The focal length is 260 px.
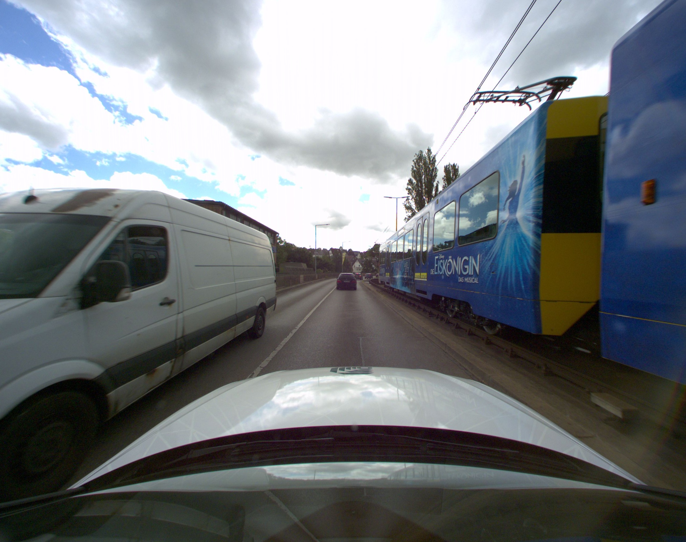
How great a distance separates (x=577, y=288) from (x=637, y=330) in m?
0.61

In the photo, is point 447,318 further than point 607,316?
Yes

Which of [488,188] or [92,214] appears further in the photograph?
[488,188]

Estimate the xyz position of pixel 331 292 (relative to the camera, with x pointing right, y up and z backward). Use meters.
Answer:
(-1.26, -1.70, -19.68)

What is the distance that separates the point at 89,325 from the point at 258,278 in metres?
3.86

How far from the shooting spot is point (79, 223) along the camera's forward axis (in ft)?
9.94

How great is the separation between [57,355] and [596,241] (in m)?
4.63

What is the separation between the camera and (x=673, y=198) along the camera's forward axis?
1.88 metres

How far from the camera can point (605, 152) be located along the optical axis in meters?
2.40

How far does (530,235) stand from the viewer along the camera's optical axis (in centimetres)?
366

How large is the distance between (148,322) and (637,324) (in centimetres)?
444

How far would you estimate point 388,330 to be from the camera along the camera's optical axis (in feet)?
22.0

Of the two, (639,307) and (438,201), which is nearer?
(639,307)

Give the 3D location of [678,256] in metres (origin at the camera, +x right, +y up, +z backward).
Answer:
(2.37, 0.09, -1.84)

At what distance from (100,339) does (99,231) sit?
165 cm

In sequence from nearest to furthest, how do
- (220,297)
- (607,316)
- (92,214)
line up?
(607,316)
(92,214)
(220,297)

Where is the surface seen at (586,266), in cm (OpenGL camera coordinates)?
(236, 3, -254)

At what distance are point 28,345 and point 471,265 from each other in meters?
5.60

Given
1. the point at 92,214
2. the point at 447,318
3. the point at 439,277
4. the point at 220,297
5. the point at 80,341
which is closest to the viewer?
the point at 80,341

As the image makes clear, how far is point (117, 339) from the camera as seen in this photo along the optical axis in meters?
2.30

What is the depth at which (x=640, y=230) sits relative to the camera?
6.84ft

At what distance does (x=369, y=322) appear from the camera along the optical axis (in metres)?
7.74

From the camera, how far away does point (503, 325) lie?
6.94m
